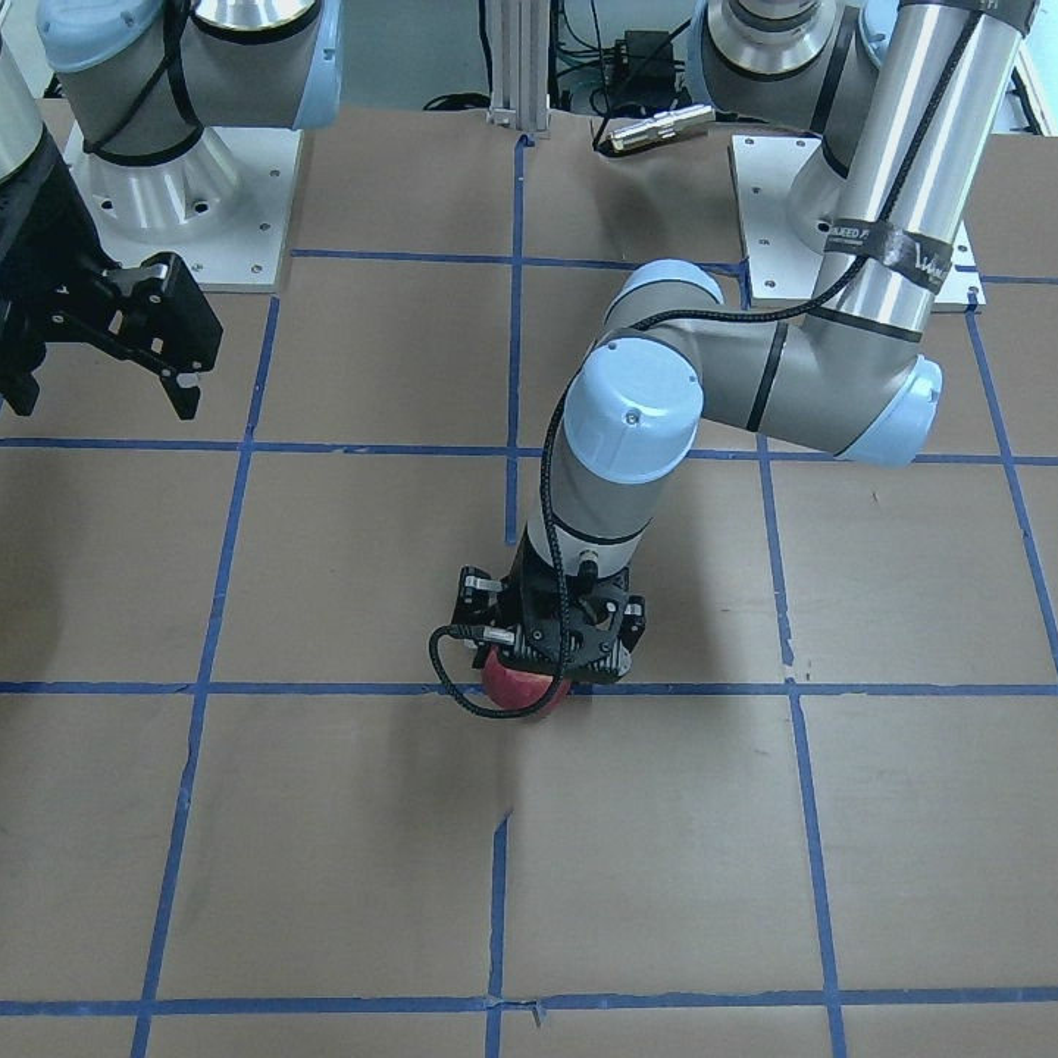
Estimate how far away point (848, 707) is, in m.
0.86
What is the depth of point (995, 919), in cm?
77.8
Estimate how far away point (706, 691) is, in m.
0.86
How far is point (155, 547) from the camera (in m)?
0.90
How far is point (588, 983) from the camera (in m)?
0.74
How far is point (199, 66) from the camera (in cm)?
91.1
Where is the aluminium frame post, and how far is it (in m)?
(516, 31), 1.090 m
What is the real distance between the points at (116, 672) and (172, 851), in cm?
16.1
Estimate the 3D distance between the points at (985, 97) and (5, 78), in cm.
50.8
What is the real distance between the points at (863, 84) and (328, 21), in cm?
48.9
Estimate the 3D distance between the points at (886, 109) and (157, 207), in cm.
75.1
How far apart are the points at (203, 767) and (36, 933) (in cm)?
15.8
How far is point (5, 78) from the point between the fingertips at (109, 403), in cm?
20.6
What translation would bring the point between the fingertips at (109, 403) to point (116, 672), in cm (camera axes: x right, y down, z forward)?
-11.7, 18.7, 26.2
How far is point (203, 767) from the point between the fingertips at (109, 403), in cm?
34.3
